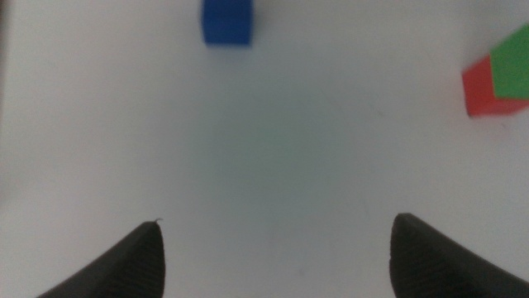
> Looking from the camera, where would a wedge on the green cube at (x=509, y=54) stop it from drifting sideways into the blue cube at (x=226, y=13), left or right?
left
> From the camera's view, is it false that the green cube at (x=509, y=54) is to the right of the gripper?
no
